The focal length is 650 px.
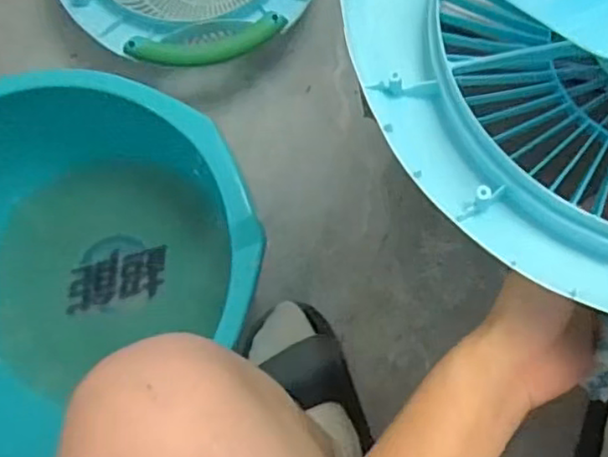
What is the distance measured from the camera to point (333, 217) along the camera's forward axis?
0.855 metres

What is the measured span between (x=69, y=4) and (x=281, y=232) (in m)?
0.378

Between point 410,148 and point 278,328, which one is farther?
point 278,328

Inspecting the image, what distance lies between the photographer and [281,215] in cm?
87.0

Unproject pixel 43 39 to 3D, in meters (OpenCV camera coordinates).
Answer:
(-0.367, -0.276, 1.025)

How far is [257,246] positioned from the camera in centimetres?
66.7

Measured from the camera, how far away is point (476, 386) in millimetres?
320

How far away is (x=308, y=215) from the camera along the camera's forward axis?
0.865 m

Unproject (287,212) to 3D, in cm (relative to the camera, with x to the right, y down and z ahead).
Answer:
(-1.6, -2.1, 87.1)

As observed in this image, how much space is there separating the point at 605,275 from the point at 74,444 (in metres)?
0.272

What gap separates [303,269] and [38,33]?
539 mm

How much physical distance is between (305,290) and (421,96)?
508mm

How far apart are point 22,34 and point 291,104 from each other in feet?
1.425

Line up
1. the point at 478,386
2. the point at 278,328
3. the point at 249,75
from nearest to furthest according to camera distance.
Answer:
the point at 478,386 < the point at 278,328 < the point at 249,75

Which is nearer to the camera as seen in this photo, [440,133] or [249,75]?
[440,133]

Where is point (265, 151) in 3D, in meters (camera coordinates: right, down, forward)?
(-0.045, -0.103, 0.879)

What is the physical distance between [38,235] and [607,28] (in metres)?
0.770

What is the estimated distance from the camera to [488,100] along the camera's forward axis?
0.370 m

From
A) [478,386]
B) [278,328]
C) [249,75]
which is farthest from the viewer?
[249,75]

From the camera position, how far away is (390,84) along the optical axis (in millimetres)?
346

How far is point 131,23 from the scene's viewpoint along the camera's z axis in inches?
34.75

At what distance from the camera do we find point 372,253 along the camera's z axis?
828mm
